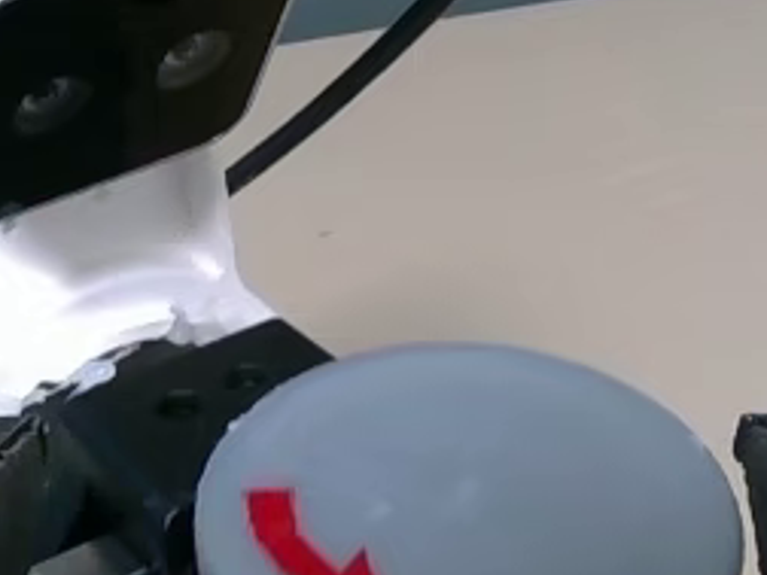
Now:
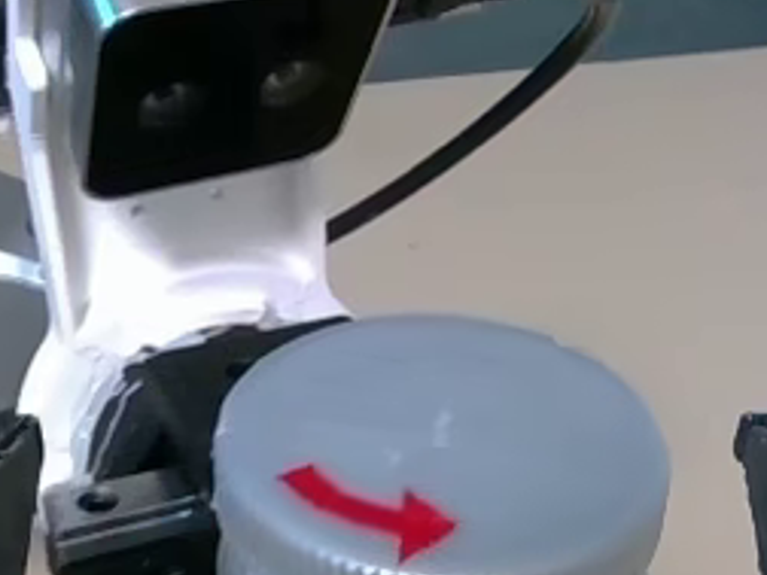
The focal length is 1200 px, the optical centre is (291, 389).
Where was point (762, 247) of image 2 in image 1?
[688, 199]
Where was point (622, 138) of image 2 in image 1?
[530, 85]
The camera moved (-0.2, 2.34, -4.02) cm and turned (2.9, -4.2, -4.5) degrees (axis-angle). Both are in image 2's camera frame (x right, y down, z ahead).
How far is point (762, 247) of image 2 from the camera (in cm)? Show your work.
In image 1: (688, 199)
Lens distortion: small
Corrected for the turn = (688, 199) rotated by (-2.9, 4.2, 4.5) degrees = (797, 292)
Shift in y = 292 - 247 = 45 px
Pixels from centre = 292 - 389 = -97 px
Depth = (focal length · move down - pixels from centre · move ahead) / shift = (1200 · 2.34 - (-97) · (-4.02)) / 45 = (2808 - 389.94) / 45 = 2418.06 / 45 = 53.7 cm
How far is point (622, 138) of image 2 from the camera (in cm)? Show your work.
In image 1: (530, 85)
Lens distortion: small
Corrected for the turn = (530, 85) rotated by (-2.9, 4.2, 4.5) degrees = (641, 167)
Shift in y = 167 - 138 = 29 px
Pixels from centre = 167 - 389 = -222 px
Depth = (focal length · move down - pixels from centre · move ahead) / shift = (1200 · 2.34 - (-222) · (-4.02)) / 29 = (2808 - 892.44) / 29 = 1915.56 / 29 = 66.1 cm
